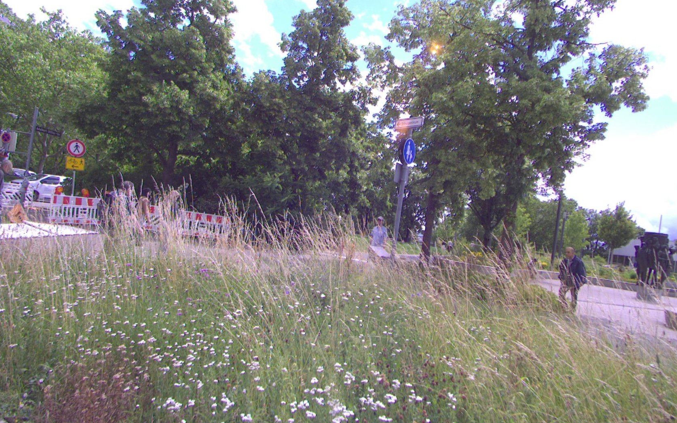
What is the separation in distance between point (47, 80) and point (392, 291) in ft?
107

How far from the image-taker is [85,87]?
1865 cm

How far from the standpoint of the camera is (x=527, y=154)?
1244cm

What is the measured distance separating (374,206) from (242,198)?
2789 centimetres

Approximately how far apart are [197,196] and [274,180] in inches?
259

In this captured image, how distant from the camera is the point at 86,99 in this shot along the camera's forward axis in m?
16.1

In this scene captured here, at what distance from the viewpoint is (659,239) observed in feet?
65.9

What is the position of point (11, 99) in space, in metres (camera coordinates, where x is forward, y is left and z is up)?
(28.12, 22.48, 7.42)

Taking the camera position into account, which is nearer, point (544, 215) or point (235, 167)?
point (235, 167)

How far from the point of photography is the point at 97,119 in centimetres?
1586

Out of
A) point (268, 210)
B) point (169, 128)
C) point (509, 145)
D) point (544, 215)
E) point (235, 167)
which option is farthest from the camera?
point (544, 215)

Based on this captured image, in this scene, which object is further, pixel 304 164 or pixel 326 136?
pixel 326 136

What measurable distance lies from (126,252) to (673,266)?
2486 cm

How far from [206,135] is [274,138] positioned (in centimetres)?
278

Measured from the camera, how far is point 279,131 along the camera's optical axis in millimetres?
18077

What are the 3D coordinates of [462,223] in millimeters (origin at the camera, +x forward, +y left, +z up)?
(18227, -5691, -535)

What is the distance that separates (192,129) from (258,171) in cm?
312

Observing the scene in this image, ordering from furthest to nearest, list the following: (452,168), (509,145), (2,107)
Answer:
1. (2,107)
2. (509,145)
3. (452,168)

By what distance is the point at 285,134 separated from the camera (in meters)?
18.0

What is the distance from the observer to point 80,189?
1892 centimetres

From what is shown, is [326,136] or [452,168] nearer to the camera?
[452,168]

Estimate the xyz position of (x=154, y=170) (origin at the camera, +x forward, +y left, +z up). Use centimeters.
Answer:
(2093, 952, 201)

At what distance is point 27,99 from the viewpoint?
95.3 feet
